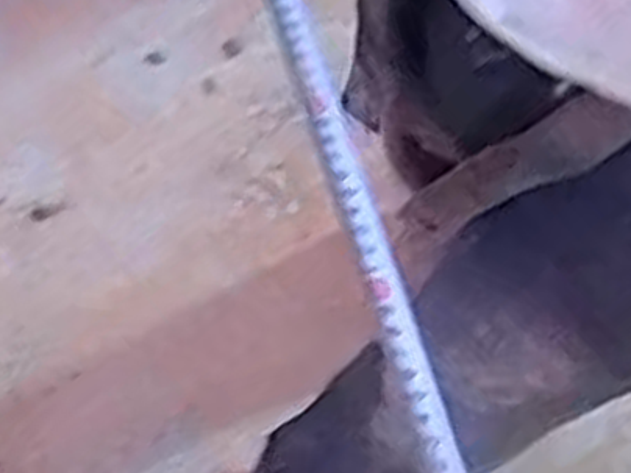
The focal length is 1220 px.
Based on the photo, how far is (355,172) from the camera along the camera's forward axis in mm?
543

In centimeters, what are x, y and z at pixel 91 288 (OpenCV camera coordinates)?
(-24.3, 5.6, 130.5)

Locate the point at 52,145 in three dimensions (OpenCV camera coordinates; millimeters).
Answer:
(-296, -103, 1353)

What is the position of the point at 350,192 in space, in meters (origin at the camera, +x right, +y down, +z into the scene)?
(0.014, -0.019, 0.542)

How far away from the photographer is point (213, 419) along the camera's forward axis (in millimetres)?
1261

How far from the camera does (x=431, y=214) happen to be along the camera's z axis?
27.96 inches

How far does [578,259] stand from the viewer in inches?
25.94

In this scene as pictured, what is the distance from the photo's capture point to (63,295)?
1299 mm

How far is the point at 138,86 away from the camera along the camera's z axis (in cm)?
138.7

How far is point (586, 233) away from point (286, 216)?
2.321 feet

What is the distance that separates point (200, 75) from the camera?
1.404 meters

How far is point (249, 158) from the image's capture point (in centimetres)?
136.9

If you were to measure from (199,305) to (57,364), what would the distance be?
0.165 metres

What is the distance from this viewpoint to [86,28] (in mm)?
1407
